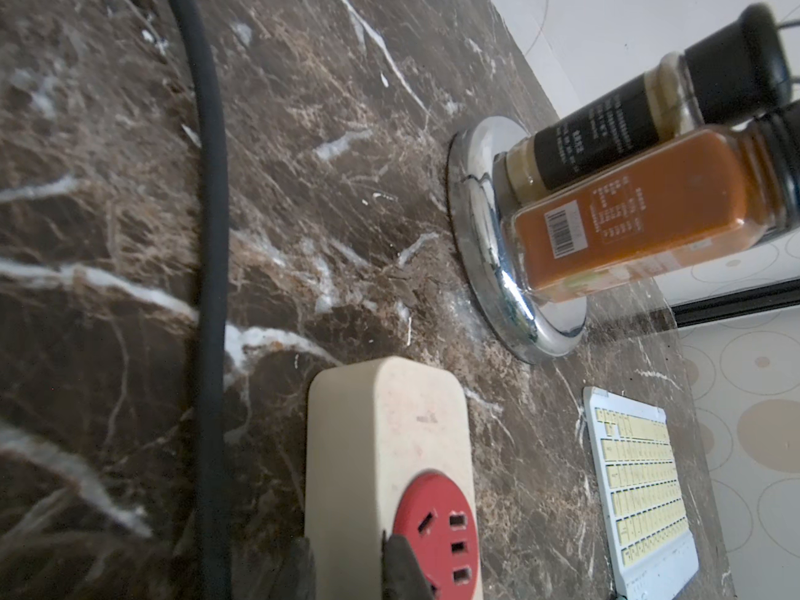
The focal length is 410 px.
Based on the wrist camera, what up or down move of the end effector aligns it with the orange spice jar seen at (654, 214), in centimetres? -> Up 5.0cm
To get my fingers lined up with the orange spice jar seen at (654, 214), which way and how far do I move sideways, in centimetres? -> Right 12.7cm
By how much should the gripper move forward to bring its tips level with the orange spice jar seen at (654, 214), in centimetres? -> 10.7cm
